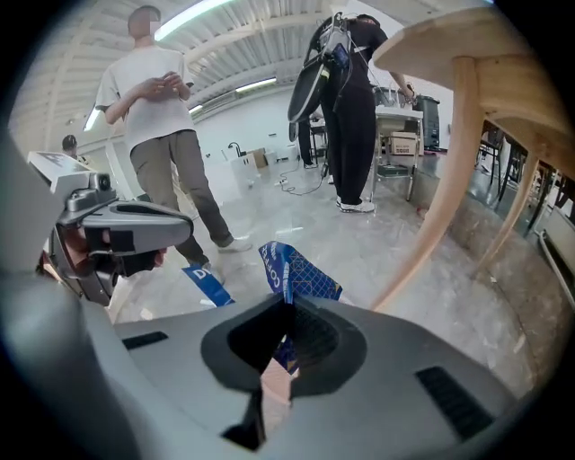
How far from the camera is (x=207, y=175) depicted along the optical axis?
1766mm

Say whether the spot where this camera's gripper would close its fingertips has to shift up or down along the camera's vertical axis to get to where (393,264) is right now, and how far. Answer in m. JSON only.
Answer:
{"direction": "down", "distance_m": 0.138}

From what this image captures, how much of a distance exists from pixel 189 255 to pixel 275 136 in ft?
16.035

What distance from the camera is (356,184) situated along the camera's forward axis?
34.85 inches

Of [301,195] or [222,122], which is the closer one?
[301,195]

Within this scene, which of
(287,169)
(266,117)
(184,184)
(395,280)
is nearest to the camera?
(395,280)

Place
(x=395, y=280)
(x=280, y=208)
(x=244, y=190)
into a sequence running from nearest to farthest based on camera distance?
(x=395, y=280) → (x=280, y=208) → (x=244, y=190)

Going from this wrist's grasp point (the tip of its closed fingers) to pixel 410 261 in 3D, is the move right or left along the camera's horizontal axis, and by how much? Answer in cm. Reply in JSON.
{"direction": "right", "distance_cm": 67.2}

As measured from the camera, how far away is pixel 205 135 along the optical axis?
4.014 m

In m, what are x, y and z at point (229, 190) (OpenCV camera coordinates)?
(-0.853, -0.575, 1.923)

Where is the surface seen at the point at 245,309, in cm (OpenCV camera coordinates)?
(-2.4, 4.9, 7.2)

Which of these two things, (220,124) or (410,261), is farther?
(220,124)

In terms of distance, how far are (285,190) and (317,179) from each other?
58.0 centimetres

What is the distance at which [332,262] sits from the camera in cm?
70.0

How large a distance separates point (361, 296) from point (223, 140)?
572.8cm

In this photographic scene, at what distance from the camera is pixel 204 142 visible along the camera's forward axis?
4.161m

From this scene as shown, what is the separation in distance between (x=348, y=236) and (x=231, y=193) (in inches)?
69.58

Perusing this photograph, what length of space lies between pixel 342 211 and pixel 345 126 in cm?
65.2

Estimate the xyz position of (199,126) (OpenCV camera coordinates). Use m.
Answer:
(-3.172, -3.754, 3.792)

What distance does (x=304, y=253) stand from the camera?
0.800m

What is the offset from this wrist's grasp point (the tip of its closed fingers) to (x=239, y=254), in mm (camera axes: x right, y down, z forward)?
(-318, 133, 802)

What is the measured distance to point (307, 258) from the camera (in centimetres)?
76.7

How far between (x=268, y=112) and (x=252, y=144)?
1231mm

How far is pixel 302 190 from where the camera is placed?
1708 mm

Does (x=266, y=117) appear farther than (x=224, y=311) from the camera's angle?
Yes

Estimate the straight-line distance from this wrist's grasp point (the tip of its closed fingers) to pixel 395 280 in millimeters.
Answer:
698

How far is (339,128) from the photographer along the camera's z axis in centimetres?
72.1
